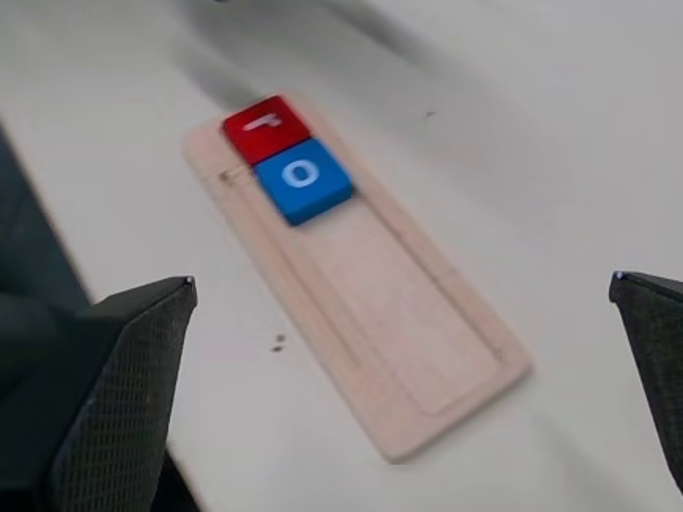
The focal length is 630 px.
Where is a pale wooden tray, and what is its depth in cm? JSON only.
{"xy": [411, 347], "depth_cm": 21.7}
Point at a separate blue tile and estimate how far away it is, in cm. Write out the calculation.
Pixel: (304, 178)
Opposite edges: (272, 198), (337, 163)
Span in pixels = sqrt((337 - 272)^2 + (198 - 163)^2) = 74 px
True span: about 3.0 cm
Distance from the camera = focal length * true span / span in pixels = 630 * 3.0 / 74 = 25.5 cm
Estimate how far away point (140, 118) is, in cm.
28.0
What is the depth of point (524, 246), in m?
0.241
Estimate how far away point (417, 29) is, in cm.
30.9
